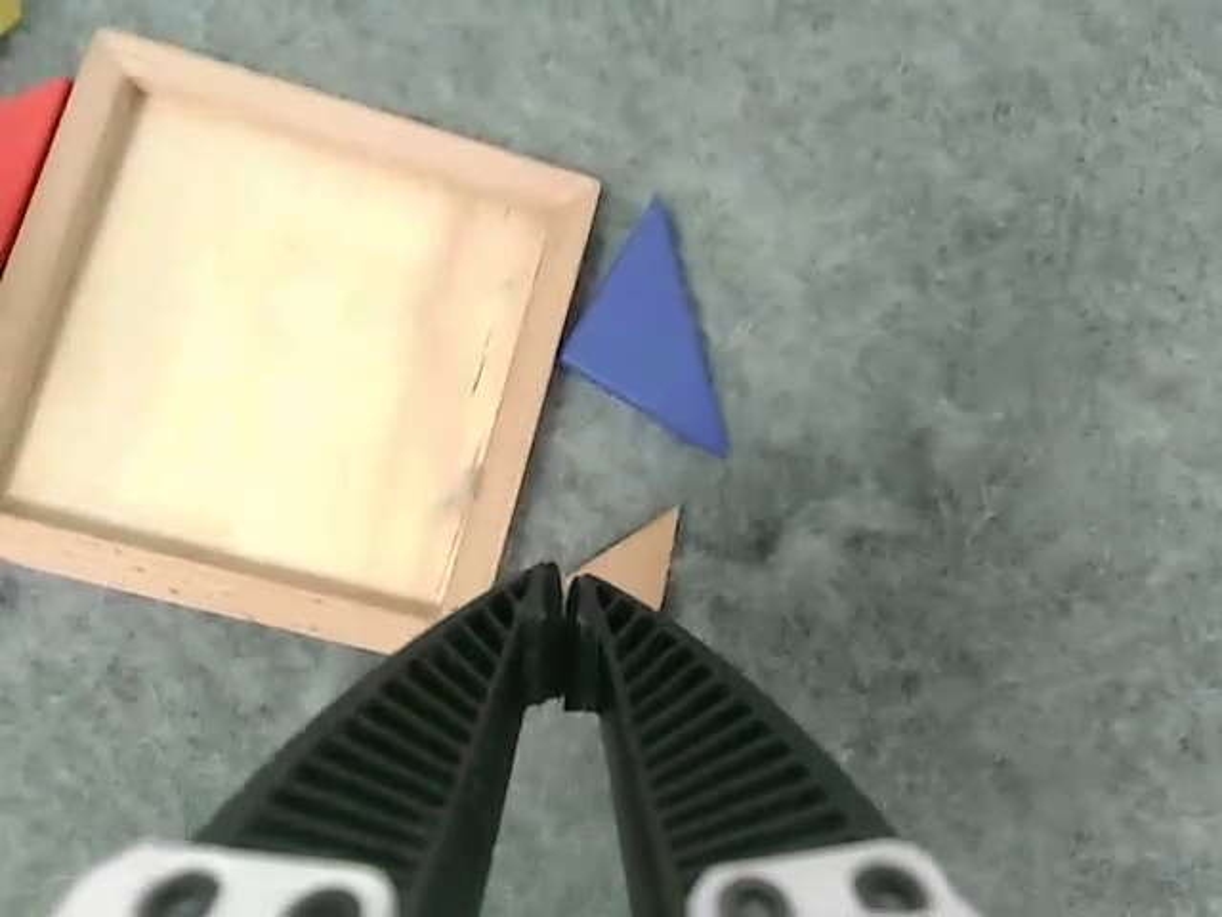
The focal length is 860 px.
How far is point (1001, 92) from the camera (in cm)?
23.9
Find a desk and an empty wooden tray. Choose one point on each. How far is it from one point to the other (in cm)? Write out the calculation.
Desk: pixel (955, 289), depth ≈ 23.2 cm
Empty wooden tray: pixel (526, 394), depth ≈ 20.4 cm
Offset across the image ≈ 11.6 cm
Depth offset = 23.2 - 20.4 = 2.8 cm
Distance = √(offset across the image² + depth offset²) = √(11.6² + 2.8²) = 11.9 cm
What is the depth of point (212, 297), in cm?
20.2
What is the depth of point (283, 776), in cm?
8.5
